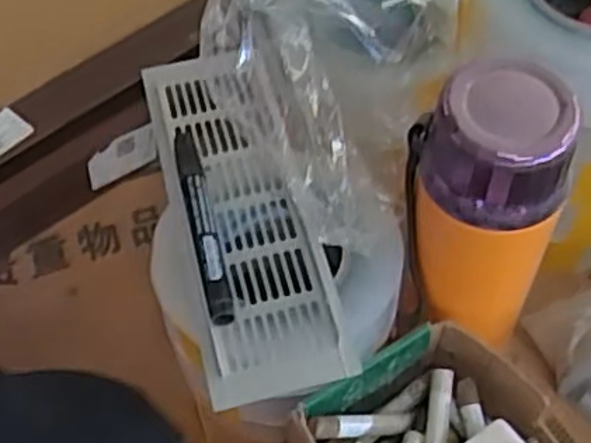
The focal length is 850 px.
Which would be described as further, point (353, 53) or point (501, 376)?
point (353, 53)

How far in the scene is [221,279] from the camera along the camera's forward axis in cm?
46.2

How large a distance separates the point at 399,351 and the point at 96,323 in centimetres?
23.4

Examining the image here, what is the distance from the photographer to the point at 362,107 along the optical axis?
541 millimetres

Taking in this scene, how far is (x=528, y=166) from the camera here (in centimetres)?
39.9

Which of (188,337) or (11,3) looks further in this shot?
(11,3)

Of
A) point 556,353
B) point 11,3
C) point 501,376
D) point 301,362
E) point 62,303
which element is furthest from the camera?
point 11,3

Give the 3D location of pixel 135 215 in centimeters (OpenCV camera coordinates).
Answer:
(-12.5, -0.5, 67.6)

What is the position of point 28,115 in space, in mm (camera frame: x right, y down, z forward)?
(-208, -83, 684)

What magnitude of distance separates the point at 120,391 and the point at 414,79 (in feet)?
0.892

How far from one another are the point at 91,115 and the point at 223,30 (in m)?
0.209

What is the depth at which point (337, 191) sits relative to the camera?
19.20 inches

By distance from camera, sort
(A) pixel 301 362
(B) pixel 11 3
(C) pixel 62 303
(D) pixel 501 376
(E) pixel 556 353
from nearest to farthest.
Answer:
(A) pixel 301 362 → (D) pixel 501 376 → (E) pixel 556 353 → (C) pixel 62 303 → (B) pixel 11 3

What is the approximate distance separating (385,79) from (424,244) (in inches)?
5.34

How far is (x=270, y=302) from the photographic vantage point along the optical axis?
469mm

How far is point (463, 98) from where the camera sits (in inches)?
16.04

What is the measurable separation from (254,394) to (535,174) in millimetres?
180

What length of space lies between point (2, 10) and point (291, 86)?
46.4 cm

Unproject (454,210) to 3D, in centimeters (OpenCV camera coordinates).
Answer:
(8.4, -0.6, 44.5)

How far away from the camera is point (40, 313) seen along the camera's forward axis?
0.628 m

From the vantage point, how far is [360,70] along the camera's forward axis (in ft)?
1.865

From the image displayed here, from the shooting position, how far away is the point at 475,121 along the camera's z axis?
41.1 centimetres

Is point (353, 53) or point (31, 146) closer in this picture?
point (353, 53)
